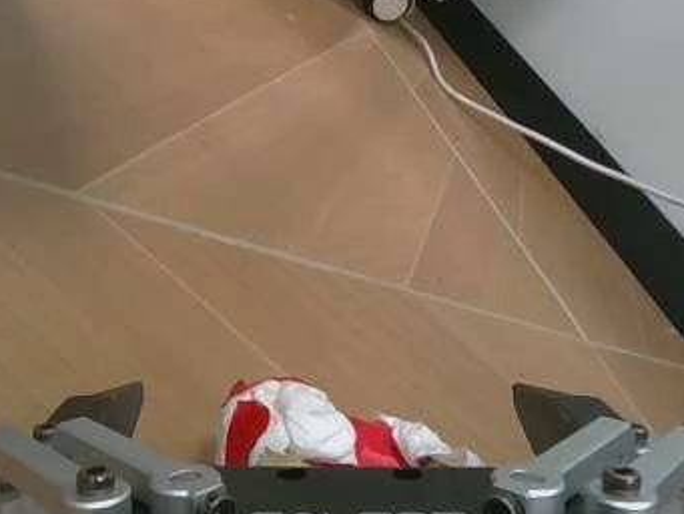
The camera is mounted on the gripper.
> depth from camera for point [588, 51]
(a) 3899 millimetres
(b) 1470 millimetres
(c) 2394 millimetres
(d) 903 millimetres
d
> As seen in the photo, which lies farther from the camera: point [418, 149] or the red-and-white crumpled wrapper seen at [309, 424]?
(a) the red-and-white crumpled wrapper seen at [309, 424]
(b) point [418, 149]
b
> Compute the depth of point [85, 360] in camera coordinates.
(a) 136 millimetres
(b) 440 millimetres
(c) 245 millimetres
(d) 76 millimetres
c
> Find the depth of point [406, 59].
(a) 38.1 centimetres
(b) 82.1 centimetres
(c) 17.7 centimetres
b
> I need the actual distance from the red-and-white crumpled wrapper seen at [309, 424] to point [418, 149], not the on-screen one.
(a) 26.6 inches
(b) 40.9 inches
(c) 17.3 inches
c
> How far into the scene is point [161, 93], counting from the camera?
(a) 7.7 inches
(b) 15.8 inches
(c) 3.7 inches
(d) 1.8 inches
b
